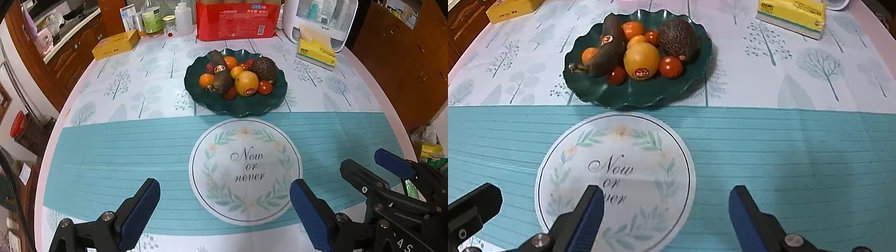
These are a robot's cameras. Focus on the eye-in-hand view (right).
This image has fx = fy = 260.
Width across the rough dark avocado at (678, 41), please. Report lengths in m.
Just about 0.060 m.
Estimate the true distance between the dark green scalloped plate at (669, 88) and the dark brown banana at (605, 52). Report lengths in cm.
About 10.5 cm apart.
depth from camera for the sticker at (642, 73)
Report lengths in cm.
35.6 cm or so.
